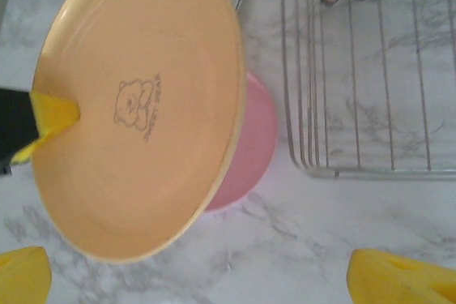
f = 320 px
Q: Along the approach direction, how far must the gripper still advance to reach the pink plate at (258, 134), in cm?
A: 28.1 centimeters.
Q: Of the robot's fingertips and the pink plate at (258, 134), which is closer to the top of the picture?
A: The pink plate at (258, 134).
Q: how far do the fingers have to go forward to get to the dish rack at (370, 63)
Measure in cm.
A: 29.6 centimeters.
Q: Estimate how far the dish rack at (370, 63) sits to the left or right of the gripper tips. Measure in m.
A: Right by 0.194 meters.
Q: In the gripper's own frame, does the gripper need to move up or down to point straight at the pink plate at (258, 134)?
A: Down.
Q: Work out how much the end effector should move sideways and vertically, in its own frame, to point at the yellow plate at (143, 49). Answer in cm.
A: Left by 3.9 centimeters and up by 3.8 centimeters.
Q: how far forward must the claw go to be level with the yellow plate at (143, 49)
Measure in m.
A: 0.156 meters.
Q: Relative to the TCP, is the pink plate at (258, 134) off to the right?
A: Yes.
